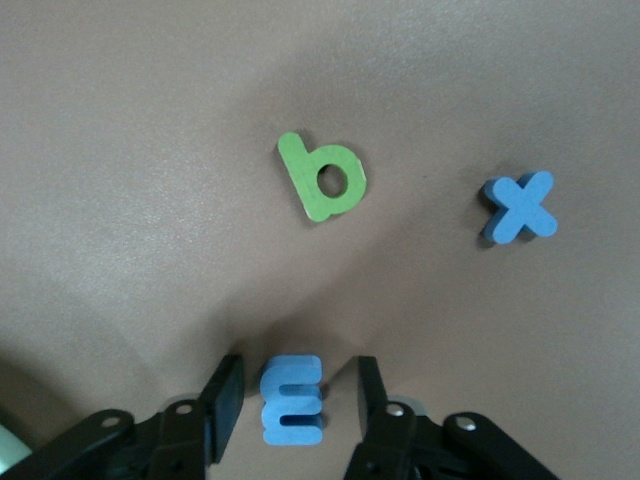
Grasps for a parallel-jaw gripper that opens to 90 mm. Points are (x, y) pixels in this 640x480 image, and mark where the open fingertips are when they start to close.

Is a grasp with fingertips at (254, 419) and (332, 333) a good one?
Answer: No

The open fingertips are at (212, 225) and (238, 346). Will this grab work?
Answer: No

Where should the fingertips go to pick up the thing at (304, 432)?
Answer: [[237, 398], [347, 395]]

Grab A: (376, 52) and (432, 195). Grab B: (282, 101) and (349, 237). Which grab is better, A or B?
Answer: B

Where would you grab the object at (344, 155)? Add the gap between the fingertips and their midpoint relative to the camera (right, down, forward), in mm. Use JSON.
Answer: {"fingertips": [[264, 194], [385, 143]], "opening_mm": 47, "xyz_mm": [0, -27, 139]}

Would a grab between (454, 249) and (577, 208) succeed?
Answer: Yes

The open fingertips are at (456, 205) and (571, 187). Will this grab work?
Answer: Yes

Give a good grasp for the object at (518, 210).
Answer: [[504, 152], [526, 256]]

